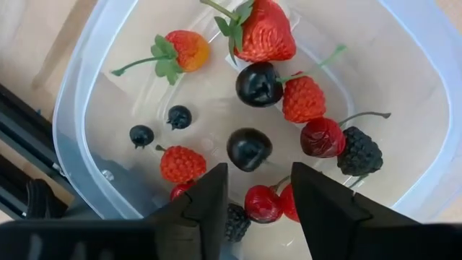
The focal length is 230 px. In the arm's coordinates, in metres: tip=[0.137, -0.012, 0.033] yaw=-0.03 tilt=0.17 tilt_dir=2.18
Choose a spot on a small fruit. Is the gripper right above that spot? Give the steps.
Small fruit: at (248, 147)
Spot straight below the gripper: (255, 155)
Offset right in the picture: about -0.004 m
Offset up in the picture: about 0.005 m
Picture right, in the arm's axes = (cos(yaw), sin(yaw)) = (cos(-0.03), sin(-0.03)) = (1.000, -0.030)
Picture up, in the arm's axes = (-sin(yaw), cos(yaw)) = (0.030, 1.000)
Move = offset right * picture right + offset up * picture up = -0.004 * (1.000, -0.030) + 0.005 * (0.030, 1.000) = (-0.004, 0.005) m
New position = tip + move = (0.137, -0.012) + (-0.004, 0.005) = (0.133, -0.007) m
Distance to move = sqrt((-0.004)^2 + 0.005^2) = 0.006 m
Lined up (within 0.02 m)? 0.006 < 0.02, so yes
